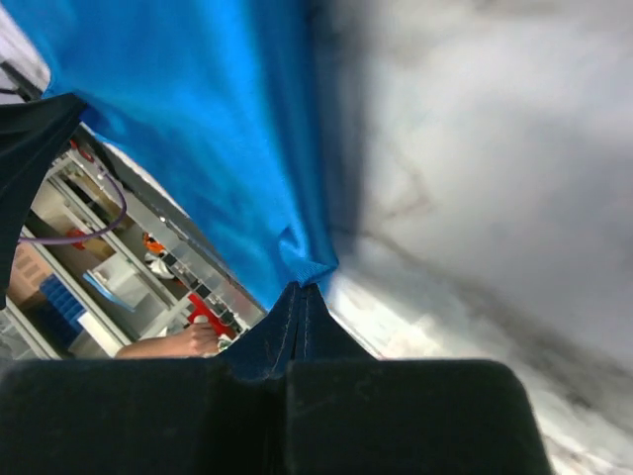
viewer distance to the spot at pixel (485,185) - 7 centimeters
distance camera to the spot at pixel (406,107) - 7 centimeters
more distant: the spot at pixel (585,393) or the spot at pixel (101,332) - the spot at pixel (101,332)
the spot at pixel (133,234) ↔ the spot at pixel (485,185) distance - 264 centimeters
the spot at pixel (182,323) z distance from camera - 218 centimeters
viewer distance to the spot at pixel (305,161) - 10 centimeters
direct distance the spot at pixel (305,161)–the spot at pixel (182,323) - 227 centimeters
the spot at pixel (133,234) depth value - 242 centimeters
